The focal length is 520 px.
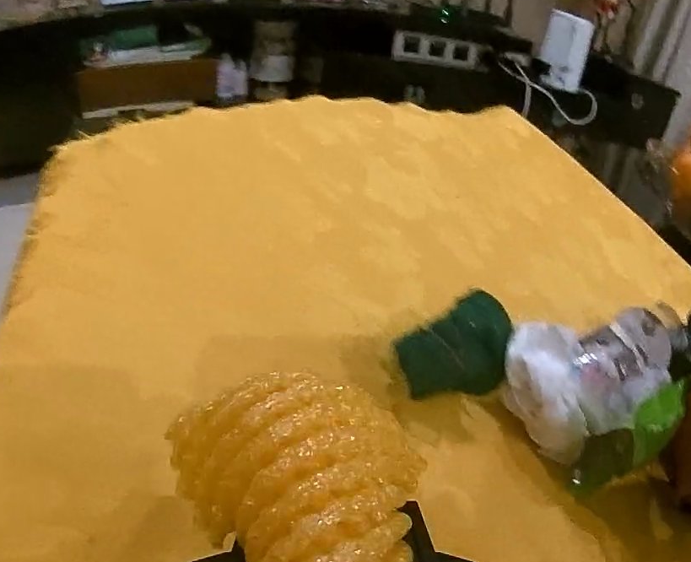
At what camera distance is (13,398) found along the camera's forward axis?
0.670 feet

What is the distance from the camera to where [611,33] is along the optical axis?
1.62m

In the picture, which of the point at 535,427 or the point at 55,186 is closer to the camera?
the point at 535,427

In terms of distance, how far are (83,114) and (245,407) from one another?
133.5 centimetres

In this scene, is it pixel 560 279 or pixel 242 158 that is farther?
pixel 242 158

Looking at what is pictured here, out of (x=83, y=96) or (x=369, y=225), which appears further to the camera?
(x=83, y=96)

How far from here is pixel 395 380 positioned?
24.7cm

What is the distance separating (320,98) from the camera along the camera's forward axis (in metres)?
0.60

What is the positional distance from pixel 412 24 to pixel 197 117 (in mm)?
935

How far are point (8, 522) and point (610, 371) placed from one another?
0.28 meters

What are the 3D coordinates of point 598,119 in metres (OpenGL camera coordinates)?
(0.792, 0.551, -1.479)

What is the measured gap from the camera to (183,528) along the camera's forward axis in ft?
0.55

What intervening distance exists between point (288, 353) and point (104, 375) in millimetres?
90

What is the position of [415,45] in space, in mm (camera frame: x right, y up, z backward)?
(181, 622, -1263)

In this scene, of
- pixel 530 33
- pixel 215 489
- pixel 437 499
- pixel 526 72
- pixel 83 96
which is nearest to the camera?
pixel 215 489

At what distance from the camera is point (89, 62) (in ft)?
3.68

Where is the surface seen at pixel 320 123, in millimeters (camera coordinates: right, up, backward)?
(-25, 165, -526)

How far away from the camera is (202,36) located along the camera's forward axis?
1236 mm

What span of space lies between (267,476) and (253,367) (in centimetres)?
15.7

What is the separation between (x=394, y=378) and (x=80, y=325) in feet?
0.54

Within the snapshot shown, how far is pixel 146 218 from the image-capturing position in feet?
1.12

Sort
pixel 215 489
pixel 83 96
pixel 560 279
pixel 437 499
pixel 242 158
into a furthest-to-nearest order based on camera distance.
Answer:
1. pixel 83 96
2. pixel 242 158
3. pixel 560 279
4. pixel 437 499
5. pixel 215 489

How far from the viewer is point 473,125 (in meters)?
0.62
